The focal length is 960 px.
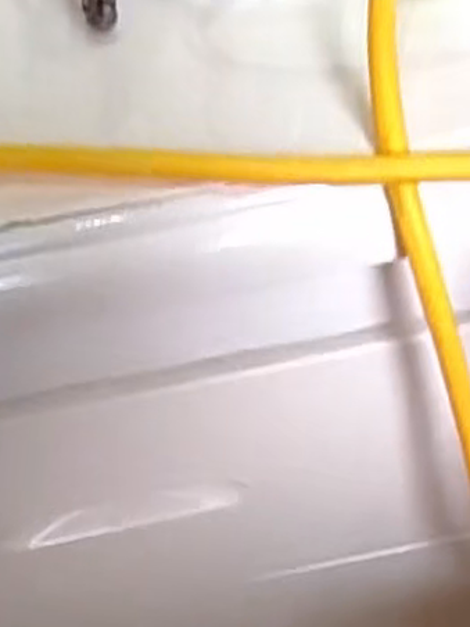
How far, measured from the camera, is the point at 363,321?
336 mm

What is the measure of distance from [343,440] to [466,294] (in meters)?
0.08

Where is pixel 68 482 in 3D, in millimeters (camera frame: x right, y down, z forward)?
(-65, 66, 370)

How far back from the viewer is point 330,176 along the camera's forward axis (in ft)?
0.92

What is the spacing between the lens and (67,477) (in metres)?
0.37

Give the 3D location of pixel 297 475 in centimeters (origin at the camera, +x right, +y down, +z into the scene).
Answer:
(2.6, 6.6, 39.1)

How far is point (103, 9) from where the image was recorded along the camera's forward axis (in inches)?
13.28

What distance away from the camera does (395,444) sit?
1.249 ft

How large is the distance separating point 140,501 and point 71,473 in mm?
34

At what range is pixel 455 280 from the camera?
326 mm

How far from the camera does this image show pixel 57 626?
45.6 cm

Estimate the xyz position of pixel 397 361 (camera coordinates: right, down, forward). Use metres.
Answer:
(0.059, 0.018, 0.349)

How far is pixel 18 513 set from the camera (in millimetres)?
370

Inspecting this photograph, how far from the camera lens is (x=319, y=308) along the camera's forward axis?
0.33 m
